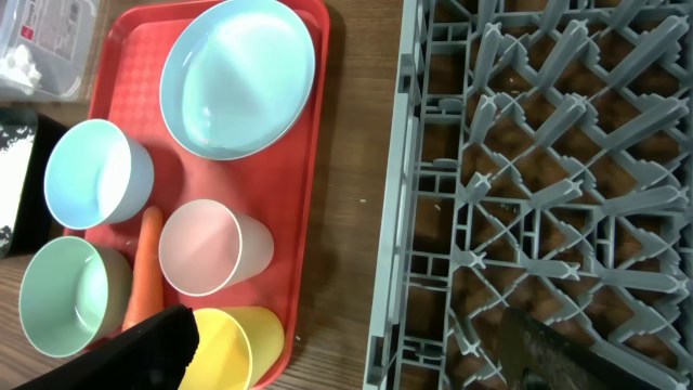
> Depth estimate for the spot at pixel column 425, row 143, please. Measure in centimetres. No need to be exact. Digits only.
32
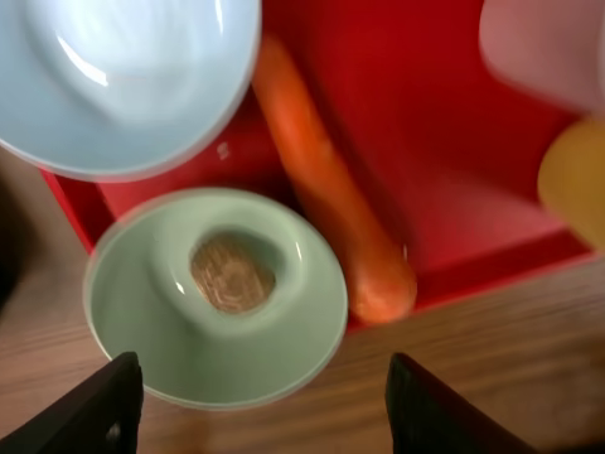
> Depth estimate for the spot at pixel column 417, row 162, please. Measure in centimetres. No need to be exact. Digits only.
22
